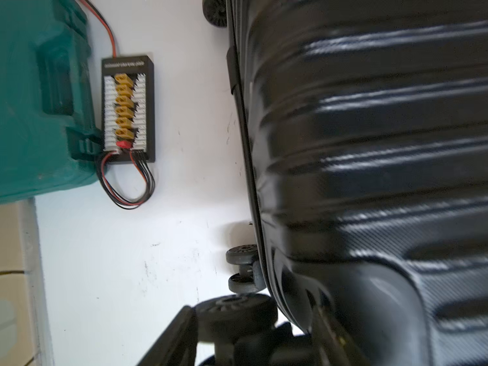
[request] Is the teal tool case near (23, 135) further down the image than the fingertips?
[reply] No.
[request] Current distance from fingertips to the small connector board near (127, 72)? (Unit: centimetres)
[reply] About 34.0 cm from the small connector board near (127, 72).
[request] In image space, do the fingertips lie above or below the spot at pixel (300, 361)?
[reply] In the frame, the fingertips are above the spot at pixel (300, 361).
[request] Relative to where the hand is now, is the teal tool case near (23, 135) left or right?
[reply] That's left.
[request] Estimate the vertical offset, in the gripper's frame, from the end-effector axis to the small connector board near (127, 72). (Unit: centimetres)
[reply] In the gripper's frame, the vertical correction needed to align with the small connector board near (127, 72) is 9.2 cm up.
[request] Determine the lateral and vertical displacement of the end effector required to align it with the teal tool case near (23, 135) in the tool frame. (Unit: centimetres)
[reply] Aligning the claw with the teal tool case near (23, 135) in the gripper frame takes 27.7 cm left and 2.9 cm up.
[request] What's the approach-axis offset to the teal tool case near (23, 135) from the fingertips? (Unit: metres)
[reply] I'd say 0.199 m.
